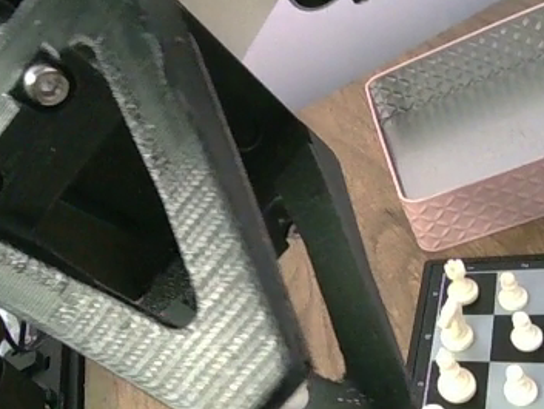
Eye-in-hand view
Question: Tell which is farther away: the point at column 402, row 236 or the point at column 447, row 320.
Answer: point at column 402, row 236

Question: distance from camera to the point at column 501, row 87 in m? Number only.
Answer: 0.519

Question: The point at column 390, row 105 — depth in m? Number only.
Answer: 0.544

